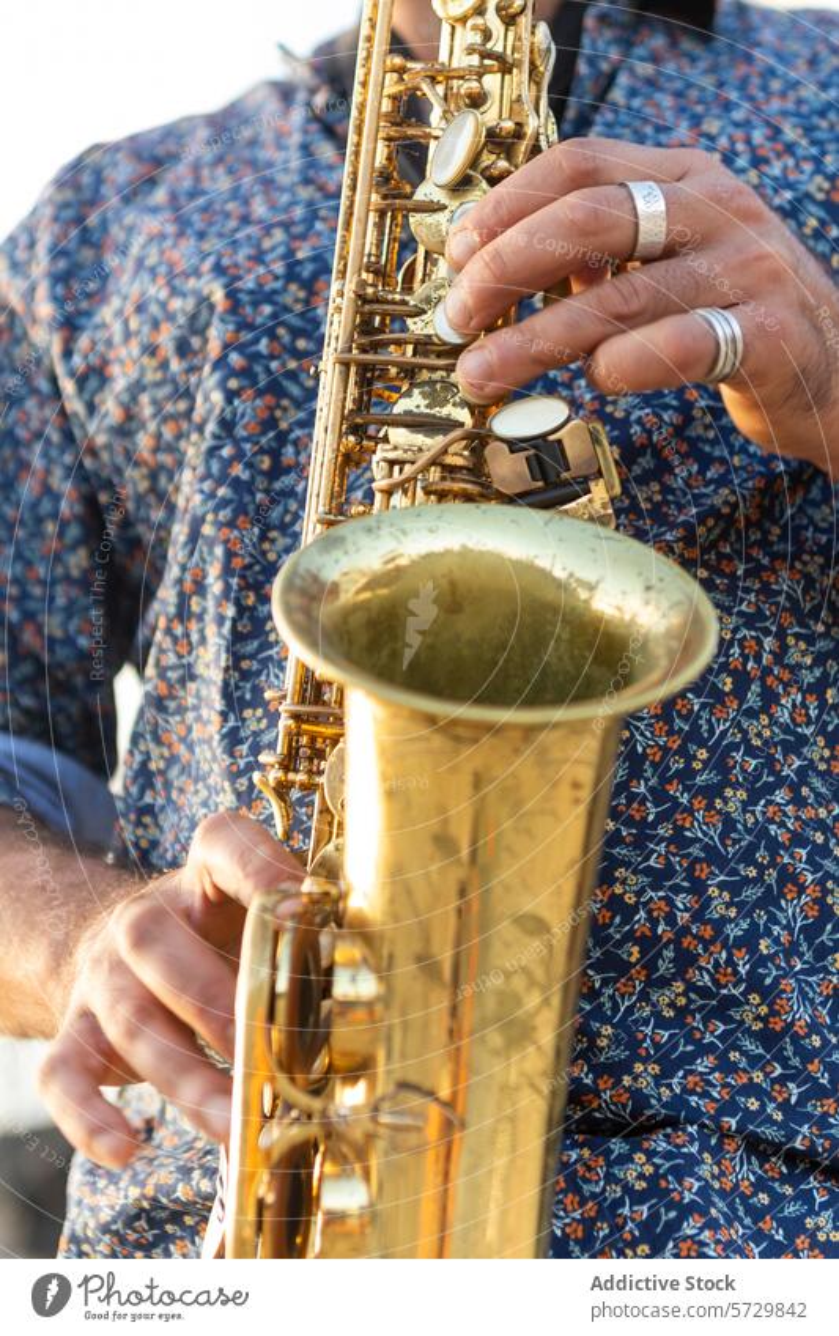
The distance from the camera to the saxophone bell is 24.8 in.
